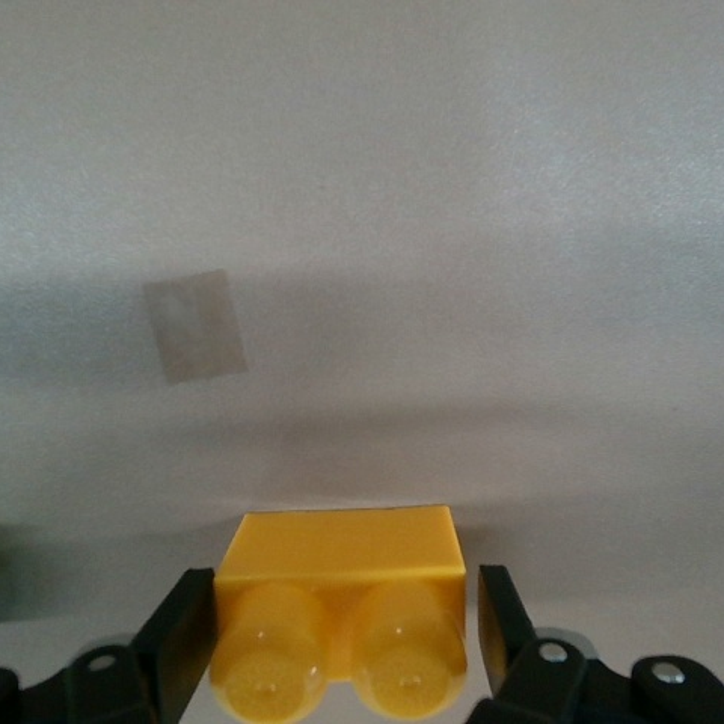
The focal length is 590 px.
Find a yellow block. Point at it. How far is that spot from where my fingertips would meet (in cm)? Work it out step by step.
Where the fingertips would meet: pixel (348, 589), depth ≈ 16.4 cm
Yellow block: pixel (328, 595), depth ≈ 14.3 cm
Forward = object depth - fingertip depth = 14.3 - 16.4 = -2.1 cm
Right of the fingertips ≈ -0.4 cm
Down from the fingertips ≈ -0.7 cm
Distance = √(forward² + right² + down²) = √((-2.1)² + (-0.4)² + (-0.7)²) = 2.2 cm
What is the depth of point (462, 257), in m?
0.167
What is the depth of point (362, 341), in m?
0.170
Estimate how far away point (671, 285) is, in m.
0.170
